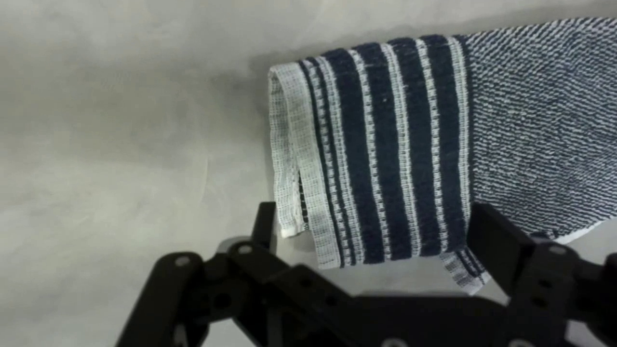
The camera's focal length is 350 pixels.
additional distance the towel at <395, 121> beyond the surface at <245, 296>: 9.3cm.
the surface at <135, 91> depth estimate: 19.1cm.
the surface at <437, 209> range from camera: 23.3cm.
